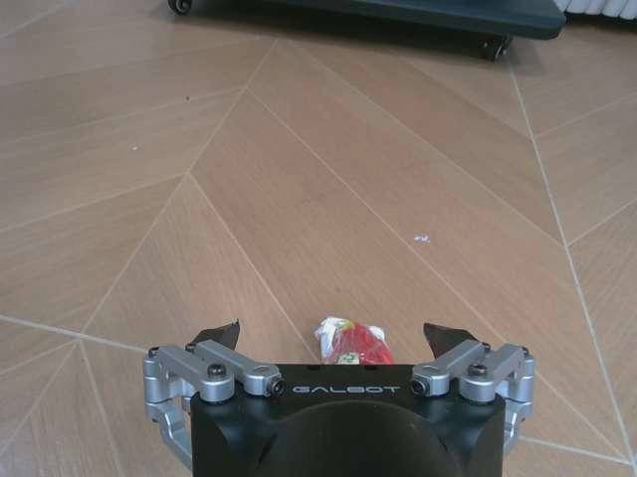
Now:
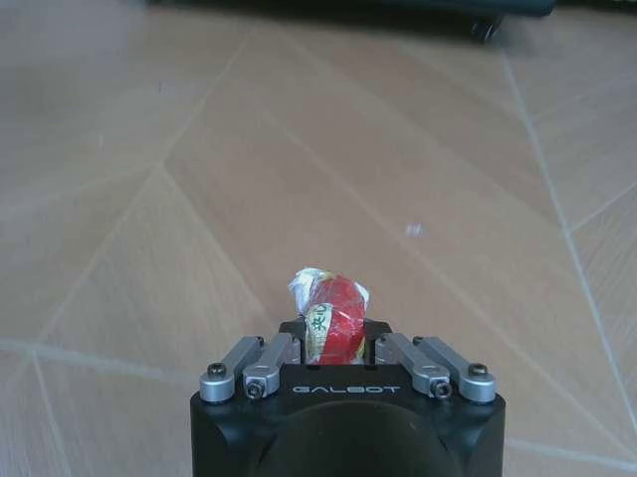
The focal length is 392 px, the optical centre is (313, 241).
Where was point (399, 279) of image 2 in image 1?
[408, 284]
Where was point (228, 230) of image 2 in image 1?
[251, 234]
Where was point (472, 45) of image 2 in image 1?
[481, 63]
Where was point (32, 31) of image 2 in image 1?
[69, 44]
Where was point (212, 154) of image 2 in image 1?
[236, 164]
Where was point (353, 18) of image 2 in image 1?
[369, 35]
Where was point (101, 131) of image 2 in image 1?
[133, 140]
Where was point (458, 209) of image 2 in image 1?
[464, 220]
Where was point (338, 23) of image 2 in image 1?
[354, 40]
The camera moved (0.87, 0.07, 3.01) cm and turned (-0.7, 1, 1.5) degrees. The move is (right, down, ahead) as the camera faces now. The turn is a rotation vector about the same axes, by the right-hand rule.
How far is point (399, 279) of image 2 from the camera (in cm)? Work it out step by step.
In image 1: (408, 284)
Lens distortion: small
Without the rotation = (408, 284) rotated by (0.7, -1, -1.5) degrees = (402, 277)
Disparity in x = 402 - 399 = 3 px, too small to triangulate
Depth by eye ~ 32.6 cm
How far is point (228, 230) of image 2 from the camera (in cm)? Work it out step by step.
In image 1: (251, 234)
Lens distortion: small
Without the rotation = (251, 234) rotated by (0.7, -1, -1.5) degrees = (244, 231)
Disparity in x = 244 - 228 = 16 px
Pixels from centre = 244 - 313 = -69 px
Depth = (focal length * move right - pixels from centre * move ahead) / disparity = (392 * 0.87 - (-69) * 3.01) / 16 = (341.04 - (-207.69)) / 16 = 548.73 / 16 = 34.3 cm
